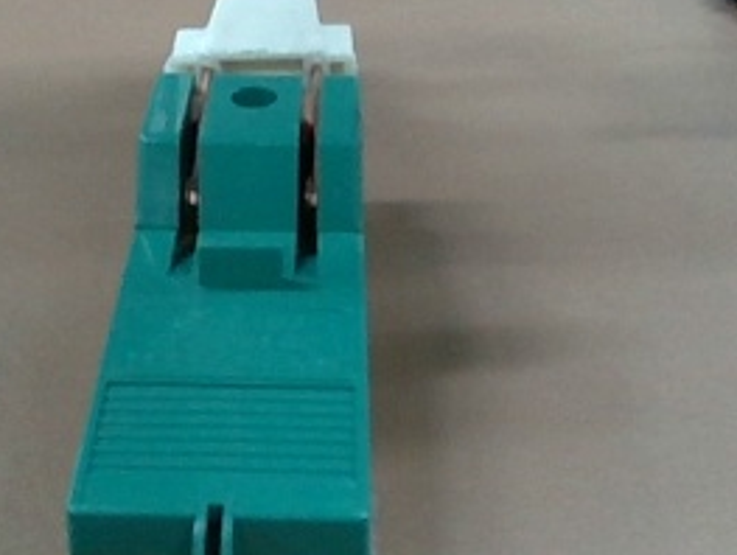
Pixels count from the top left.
Prompt: 9 inches — is the switch at (228, 377) closer than that to the camera? Write 1 for yes and 0 for no.
Response: 1

Prompt: 20 inches — is point (253, 228) closer than that to the camera? Write 1 for yes and 0 for no.
Response: 1

Prompt: 20 inches — is point (531, 421) closer than that to the camera? Write 1 for yes and 0 for no.
Response: 1

Prompt: 6.1 inches — is point (497, 54) closer than that to the camera? Write 1 for yes and 0 for no.
Response: 0

